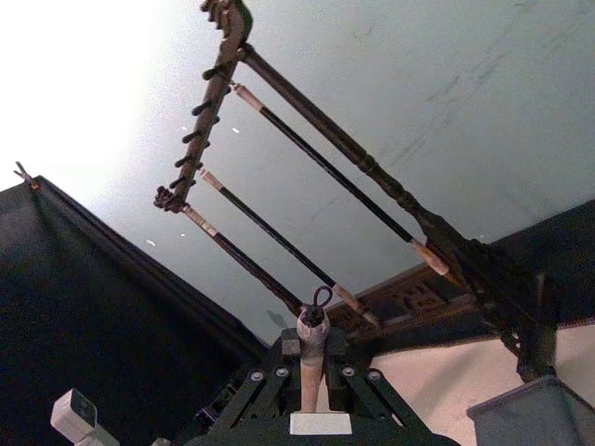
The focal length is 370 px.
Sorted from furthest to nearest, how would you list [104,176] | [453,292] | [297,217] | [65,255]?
[65,255] → [104,176] → [297,217] → [453,292]

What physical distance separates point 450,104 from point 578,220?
170mm

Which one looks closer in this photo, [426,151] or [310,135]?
[426,151]

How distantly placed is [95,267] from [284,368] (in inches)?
43.00

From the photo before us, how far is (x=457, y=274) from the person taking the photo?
0.909 ft

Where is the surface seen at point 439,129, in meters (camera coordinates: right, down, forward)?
(0.158, -0.103, 0.400)

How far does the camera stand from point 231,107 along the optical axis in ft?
1.745

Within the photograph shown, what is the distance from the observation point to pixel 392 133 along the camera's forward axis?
0.432 metres

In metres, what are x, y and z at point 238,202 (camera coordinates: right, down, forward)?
(-0.059, -0.022, 0.377)

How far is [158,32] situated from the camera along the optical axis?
20.39 inches

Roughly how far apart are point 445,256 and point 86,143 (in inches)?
33.51

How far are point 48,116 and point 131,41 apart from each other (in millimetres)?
444

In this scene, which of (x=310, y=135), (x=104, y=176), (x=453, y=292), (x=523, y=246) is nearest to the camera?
(x=453, y=292)

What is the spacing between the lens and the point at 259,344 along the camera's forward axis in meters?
1.136

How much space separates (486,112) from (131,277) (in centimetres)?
103.3

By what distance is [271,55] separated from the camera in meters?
0.441

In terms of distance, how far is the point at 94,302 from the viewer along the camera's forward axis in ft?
3.323

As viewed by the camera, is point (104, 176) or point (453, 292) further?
point (104, 176)

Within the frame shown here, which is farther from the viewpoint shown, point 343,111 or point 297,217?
point 297,217

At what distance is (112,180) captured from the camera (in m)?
0.912

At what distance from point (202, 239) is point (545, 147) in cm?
70.7

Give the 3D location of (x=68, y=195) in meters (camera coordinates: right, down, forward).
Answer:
(-0.707, -0.087, 1.131)

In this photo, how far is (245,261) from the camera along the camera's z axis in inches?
17.75
